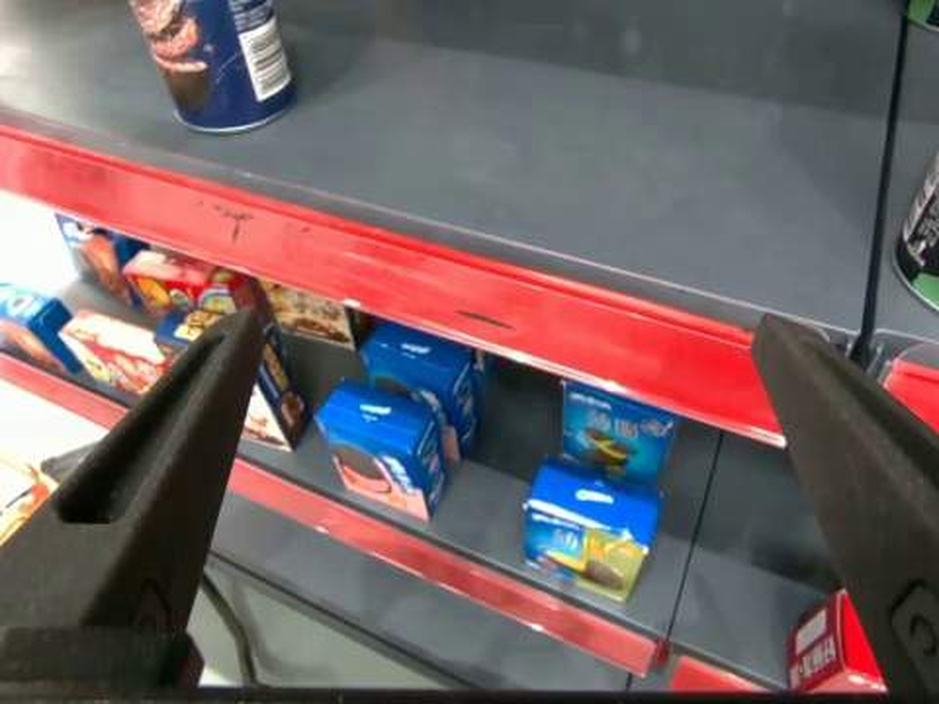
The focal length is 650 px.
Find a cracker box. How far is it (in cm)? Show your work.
Location: (380, 429)
Opposite edges: (317, 419), (444, 470)
Size in the image = √((444 - 317)² + (470 - 419)²) = 137 px
True size ≈ 12.2 cm
Depth = focal length · true size / size in the image = 650 · 12.2 / 137 = 57.9 cm
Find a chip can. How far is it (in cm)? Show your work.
Location: (216, 42)
Opposite edges: (161, 72), (280, 40)
Size in the image = √((280 - 161)² + (72 - 40)²) = 123 px
True size ≈ 5.9 cm
Depth = focal length · true size / size in the image = 650 · 5.9 / 123 = 31.2 cm
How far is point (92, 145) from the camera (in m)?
0.340
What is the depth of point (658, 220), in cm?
26.9
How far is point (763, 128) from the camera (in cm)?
30.1
